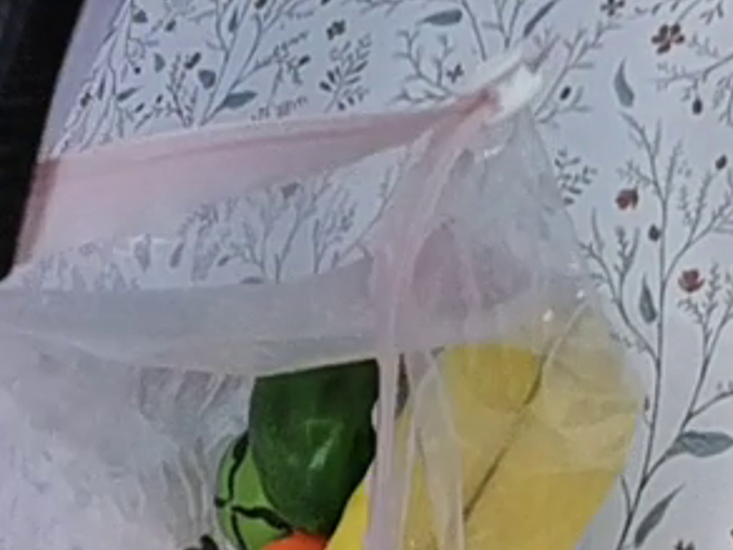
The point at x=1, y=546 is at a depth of 22.2 in.
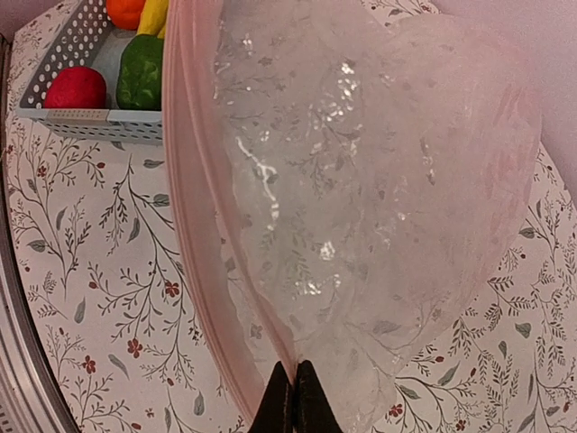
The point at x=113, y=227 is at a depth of 11.1 in.
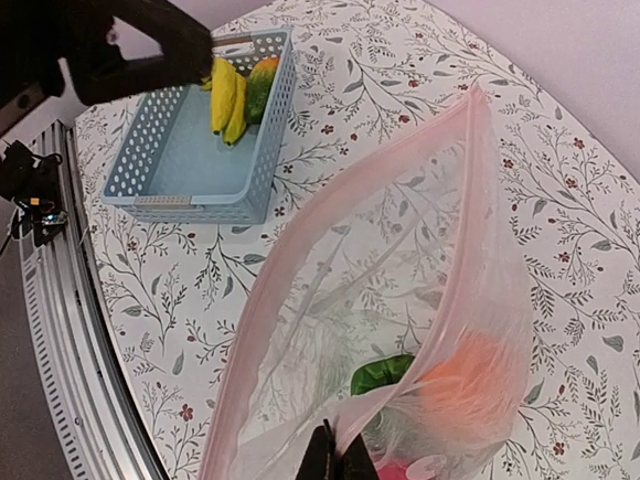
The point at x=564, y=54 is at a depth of 16.2 in.
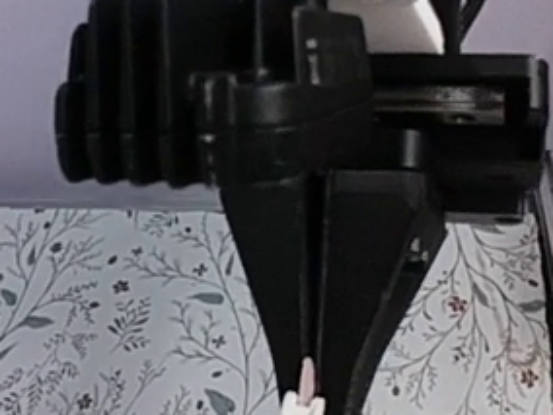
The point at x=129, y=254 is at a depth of 25.8 in.
